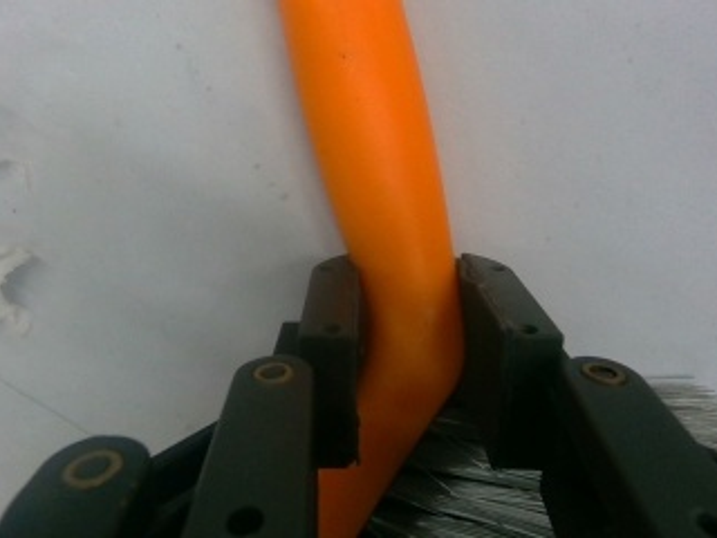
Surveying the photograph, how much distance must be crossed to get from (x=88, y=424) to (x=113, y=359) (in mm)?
16

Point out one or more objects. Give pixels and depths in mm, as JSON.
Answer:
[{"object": "handle", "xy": [373, 135], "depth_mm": 81}]

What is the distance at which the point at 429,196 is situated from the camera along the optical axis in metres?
0.085

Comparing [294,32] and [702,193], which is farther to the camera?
[702,193]

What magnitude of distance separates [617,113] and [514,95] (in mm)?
24

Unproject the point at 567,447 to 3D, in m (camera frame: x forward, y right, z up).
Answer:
(0.069, 0.030, -0.025)

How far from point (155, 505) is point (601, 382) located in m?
0.062

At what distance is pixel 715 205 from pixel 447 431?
0.080 metres

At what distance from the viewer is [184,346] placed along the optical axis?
0.111 metres

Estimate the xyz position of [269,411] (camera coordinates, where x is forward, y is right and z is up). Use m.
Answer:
(0.063, -0.011, -0.018)

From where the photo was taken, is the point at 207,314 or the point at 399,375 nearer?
the point at 399,375

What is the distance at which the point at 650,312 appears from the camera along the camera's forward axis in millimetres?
110

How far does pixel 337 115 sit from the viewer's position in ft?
0.267

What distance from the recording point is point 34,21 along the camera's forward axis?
0.109 meters

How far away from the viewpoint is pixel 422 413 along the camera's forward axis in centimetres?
8.9

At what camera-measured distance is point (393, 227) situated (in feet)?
0.274

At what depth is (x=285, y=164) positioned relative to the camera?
0.358 ft
